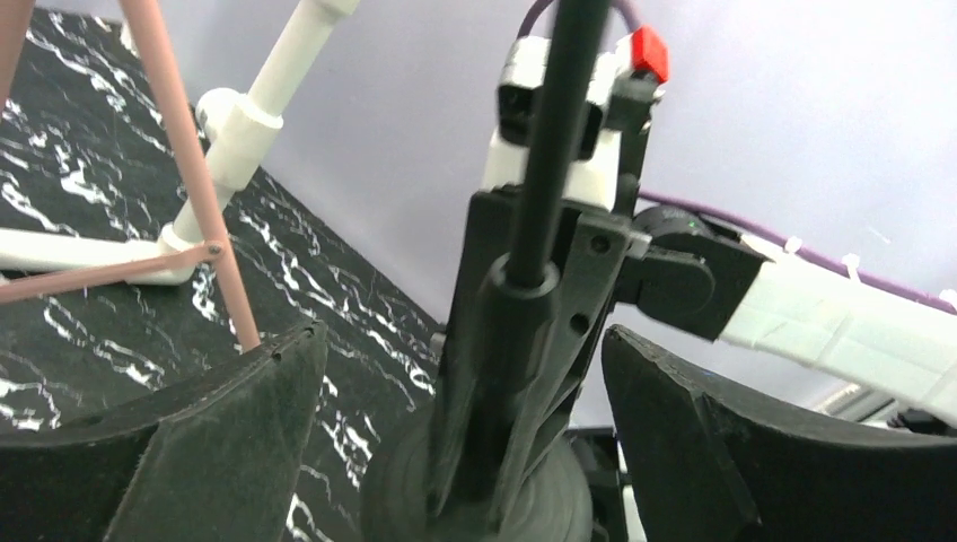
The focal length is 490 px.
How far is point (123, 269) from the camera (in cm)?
26.6
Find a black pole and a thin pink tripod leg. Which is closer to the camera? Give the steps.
Black pole: pixel (572, 42), depth ≈ 9.1 cm
Thin pink tripod leg: pixel (204, 202), depth ≈ 26.2 cm
Comparison: 9.1 < 26.2
Closer: black pole
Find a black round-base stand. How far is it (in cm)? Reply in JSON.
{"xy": [550, 516], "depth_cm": 22.0}
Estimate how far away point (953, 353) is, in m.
0.27
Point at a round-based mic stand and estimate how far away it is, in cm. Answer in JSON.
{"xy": [473, 479], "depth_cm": 18.1}
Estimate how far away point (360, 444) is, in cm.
42.0
